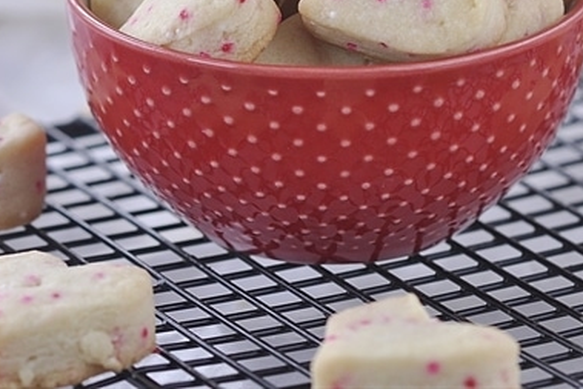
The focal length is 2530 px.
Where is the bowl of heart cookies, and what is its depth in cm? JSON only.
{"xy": [329, 29], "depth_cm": 51.3}
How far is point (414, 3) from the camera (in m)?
0.51
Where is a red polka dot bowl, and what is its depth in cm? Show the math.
Position in the image: (329, 136)
Edge pixels: (103, 131), (551, 140)
Apparent size = sqrt((551 - 103)^2 + (140 - 131)^2) = 448 px
True size ≈ 9.3 cm
Distance from the camera = focal length * true size / apparent size = 2530 * 9.3 / 448 = 52.5 cm
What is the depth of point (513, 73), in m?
0.52
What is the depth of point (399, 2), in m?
0.51
